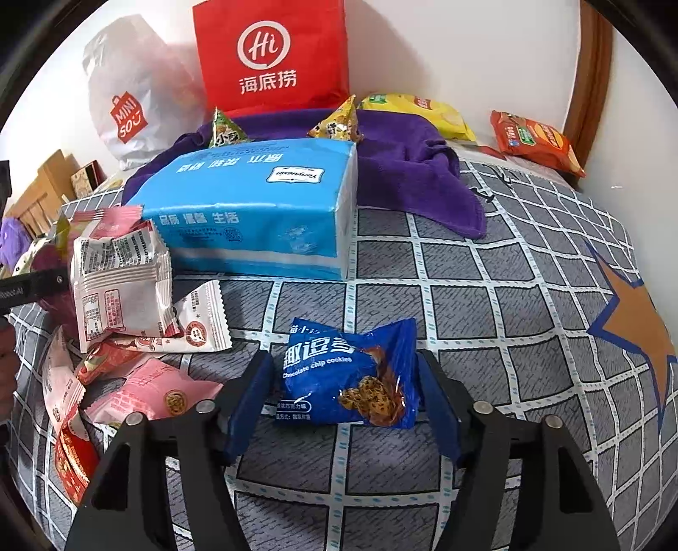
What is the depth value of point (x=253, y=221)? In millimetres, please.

116

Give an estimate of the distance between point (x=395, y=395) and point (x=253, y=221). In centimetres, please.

10.0

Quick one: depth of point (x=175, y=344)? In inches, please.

4.5

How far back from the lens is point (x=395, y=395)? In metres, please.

0.097

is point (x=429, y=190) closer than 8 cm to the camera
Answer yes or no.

No.

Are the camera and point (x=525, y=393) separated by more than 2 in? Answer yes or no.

Yes.

